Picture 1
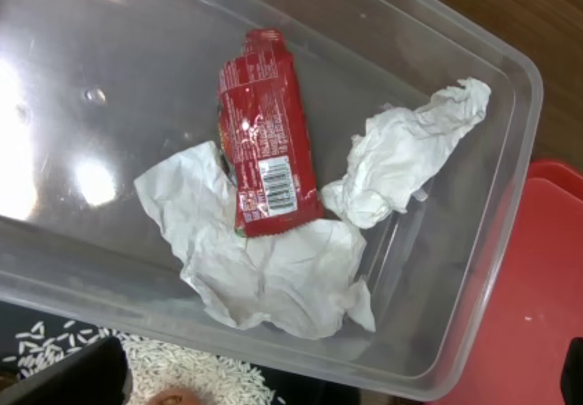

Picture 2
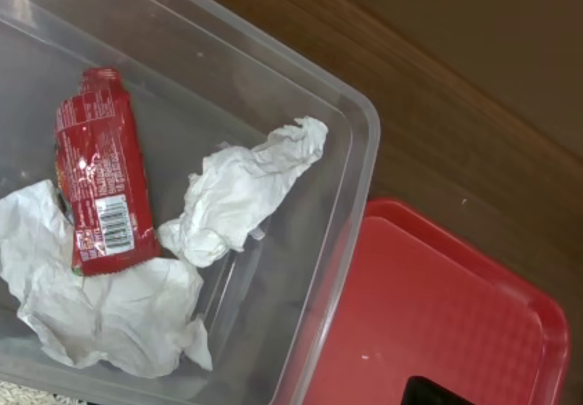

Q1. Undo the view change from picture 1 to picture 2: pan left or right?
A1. left

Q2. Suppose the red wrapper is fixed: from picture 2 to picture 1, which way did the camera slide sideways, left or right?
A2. left

